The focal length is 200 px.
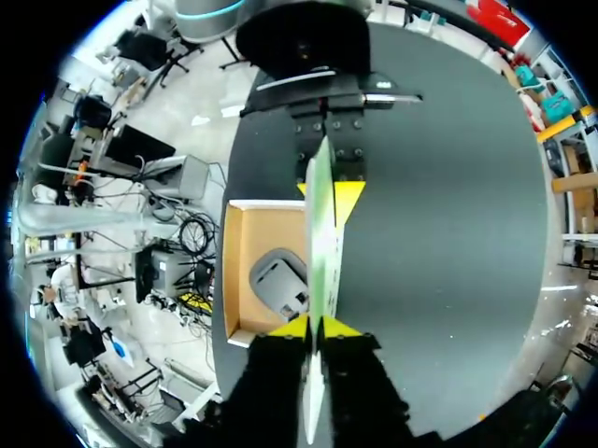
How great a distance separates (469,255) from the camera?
0.761 ft

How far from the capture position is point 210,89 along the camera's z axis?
115.3 cm

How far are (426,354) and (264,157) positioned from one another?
409mm

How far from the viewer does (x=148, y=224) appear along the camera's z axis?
2.589 feet

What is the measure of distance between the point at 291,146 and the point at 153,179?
3.292ft

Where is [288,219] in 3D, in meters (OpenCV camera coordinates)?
(-0.032, -0.025, 0.265)

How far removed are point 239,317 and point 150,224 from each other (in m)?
0.956

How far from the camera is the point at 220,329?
11.37 inches

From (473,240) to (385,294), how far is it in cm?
17.1

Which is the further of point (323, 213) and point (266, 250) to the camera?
point (266, 250)

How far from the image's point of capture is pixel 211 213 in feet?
3.249

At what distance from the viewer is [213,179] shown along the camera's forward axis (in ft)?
3.273

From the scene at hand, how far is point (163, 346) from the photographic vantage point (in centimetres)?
124.2

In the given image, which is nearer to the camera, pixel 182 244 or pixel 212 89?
pixel 182 244

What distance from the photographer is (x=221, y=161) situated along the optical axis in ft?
3.480

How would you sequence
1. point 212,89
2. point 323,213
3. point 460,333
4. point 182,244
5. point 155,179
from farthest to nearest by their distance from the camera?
point 212,89 > point 182,244 > point 155,179 > point 460,333 > point 323,213

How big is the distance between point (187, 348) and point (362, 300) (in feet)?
5.466

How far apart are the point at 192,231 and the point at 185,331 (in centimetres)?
86.9

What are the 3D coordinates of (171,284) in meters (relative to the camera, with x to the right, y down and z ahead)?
(-0.757, 0.248, 0.839)

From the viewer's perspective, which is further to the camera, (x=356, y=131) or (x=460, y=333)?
(x=460, y=333)

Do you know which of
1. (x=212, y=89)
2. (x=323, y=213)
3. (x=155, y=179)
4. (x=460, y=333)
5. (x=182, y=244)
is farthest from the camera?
(x=212, y=89)

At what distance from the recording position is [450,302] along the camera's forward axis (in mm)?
236

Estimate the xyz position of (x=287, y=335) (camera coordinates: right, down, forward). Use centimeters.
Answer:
(-1.2, 4.8, 8.7)
